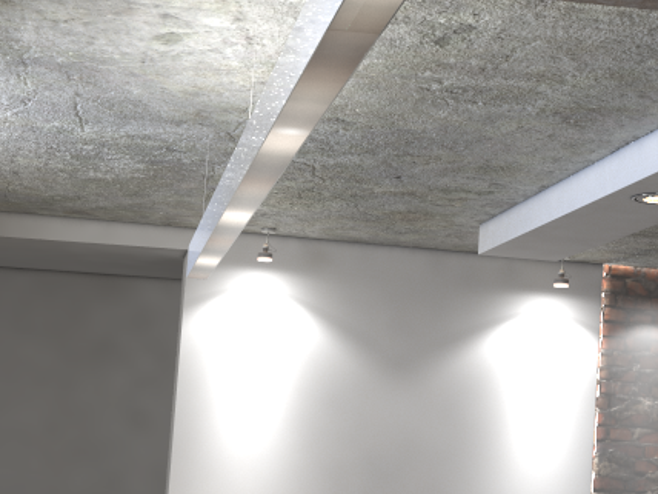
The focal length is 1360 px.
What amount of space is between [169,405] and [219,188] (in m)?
4.90

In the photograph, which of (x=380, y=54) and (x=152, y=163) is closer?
(x=380, y=54)

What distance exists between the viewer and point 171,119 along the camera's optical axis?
4621mm

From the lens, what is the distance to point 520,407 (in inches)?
281

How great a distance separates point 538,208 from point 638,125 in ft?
3.85

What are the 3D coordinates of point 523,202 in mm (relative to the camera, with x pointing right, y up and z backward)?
(790, 179, -5705)

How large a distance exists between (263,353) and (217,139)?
226 cm

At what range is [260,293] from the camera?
7.00m

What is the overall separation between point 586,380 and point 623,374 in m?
0.36

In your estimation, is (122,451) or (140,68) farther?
(122,451)

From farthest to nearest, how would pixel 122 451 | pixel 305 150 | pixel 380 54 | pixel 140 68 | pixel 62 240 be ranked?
1. pixel 122 451
2. pixel 62 240
3. pixel 305 150
4. pixel 140 68
5. pixel 380 54

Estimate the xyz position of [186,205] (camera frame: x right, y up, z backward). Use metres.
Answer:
(-0.66, 0.19, -6.32)

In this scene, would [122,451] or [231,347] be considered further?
[122,451]

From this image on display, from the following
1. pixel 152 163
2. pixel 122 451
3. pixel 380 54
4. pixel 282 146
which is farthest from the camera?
pixel 122 451

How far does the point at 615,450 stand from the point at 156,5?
422 centimetres

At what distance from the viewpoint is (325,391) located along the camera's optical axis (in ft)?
22.9

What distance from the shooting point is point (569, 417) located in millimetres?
7176

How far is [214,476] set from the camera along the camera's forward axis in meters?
6.83

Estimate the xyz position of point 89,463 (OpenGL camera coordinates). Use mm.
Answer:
(-1437, -1304, -8067)

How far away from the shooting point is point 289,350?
6.98 metres

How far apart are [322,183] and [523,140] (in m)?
1.18

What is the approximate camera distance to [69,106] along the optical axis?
4.53 metres

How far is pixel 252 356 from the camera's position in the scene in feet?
22.8
